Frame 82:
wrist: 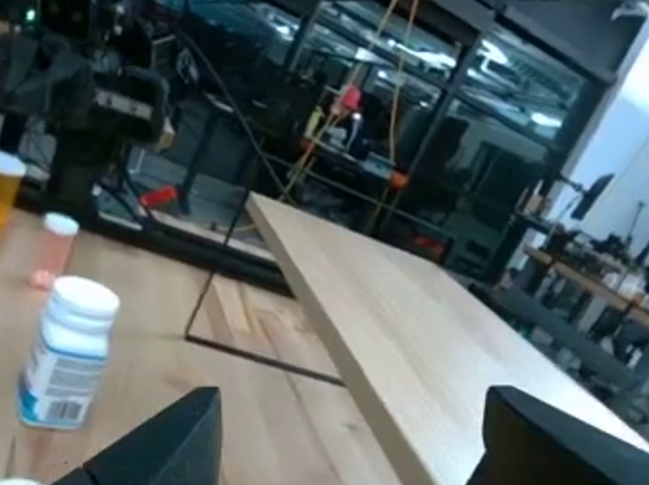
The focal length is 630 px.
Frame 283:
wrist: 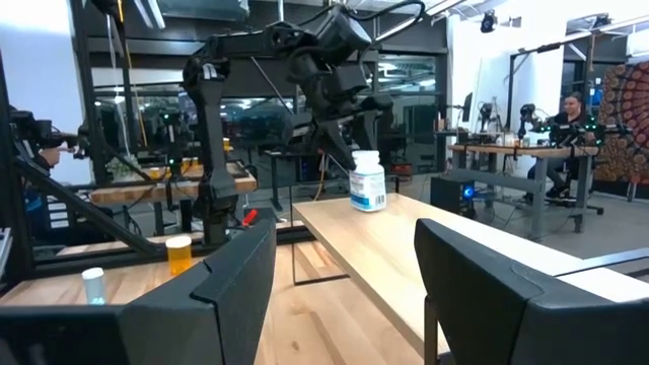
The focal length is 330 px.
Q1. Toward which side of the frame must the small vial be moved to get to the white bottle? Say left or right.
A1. right

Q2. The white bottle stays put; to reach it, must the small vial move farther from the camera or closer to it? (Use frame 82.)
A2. closer

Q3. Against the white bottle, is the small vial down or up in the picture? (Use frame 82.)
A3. up

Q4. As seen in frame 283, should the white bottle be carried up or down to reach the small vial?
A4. down

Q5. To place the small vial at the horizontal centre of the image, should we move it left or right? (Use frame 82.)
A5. right

